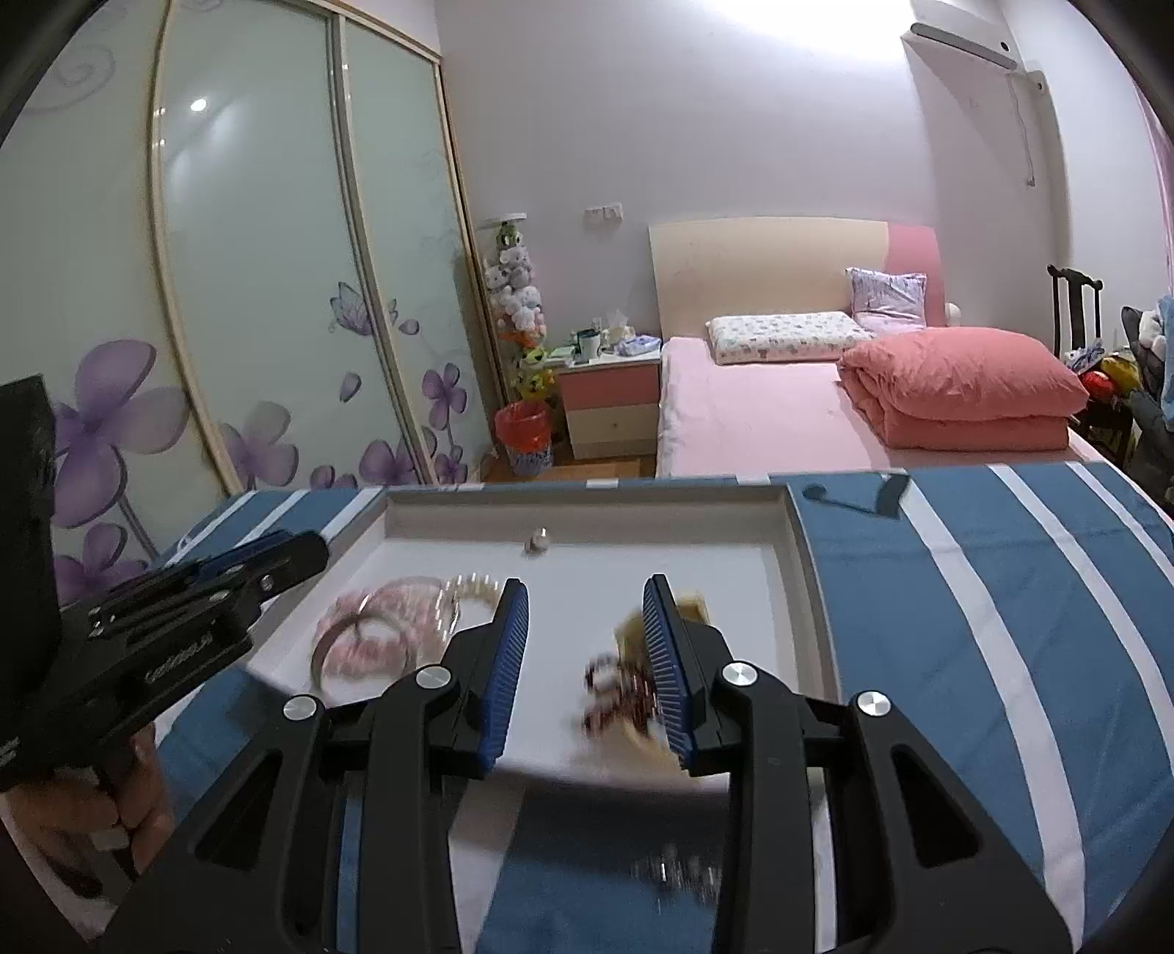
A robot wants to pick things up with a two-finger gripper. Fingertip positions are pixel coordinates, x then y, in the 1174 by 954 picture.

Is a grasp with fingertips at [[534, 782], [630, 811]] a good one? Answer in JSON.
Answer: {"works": false, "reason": "too_narrow"}

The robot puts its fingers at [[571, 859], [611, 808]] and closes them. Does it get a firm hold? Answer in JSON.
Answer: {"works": false, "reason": "finger_hits_object"}

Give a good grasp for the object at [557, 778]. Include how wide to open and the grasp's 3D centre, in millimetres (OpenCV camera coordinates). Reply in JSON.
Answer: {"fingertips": [[555, 845], [644, 757]], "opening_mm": 54, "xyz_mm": [6, 130, 148]}

